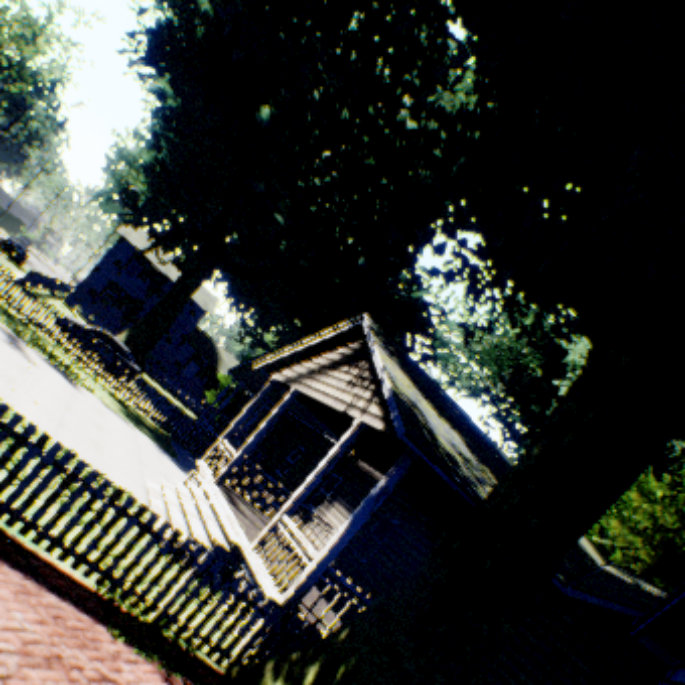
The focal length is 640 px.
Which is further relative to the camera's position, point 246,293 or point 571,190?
point 246,293

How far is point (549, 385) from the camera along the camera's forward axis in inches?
2034

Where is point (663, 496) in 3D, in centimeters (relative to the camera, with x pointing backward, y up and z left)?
(-2054, -503, -1027)

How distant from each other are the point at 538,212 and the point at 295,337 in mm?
31865

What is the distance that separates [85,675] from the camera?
5997 mm

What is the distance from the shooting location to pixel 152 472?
1819cm

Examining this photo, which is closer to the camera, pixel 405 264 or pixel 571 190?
pixel 405 264

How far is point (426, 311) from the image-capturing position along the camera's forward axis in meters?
42.2

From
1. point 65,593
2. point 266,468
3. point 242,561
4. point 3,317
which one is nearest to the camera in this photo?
point 65,593

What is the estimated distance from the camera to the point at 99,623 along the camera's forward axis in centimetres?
726

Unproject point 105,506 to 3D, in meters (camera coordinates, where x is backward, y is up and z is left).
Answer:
(-8.03, -2.15, 3.08)

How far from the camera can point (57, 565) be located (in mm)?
7864

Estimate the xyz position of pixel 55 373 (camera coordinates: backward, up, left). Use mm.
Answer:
(-20942, -1116, 9462)

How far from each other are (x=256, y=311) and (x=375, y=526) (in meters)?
28.9

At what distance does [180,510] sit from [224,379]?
145 feet

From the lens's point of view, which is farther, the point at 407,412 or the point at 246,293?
the point at 246,293

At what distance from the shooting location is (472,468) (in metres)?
12.0

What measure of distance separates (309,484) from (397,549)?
6224mm

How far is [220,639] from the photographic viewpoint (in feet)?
28.3

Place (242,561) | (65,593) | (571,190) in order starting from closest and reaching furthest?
(65,593), (242,561), (571,190)

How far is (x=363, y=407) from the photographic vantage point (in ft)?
43.6

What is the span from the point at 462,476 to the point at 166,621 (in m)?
5.29

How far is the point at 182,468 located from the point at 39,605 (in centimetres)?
1691
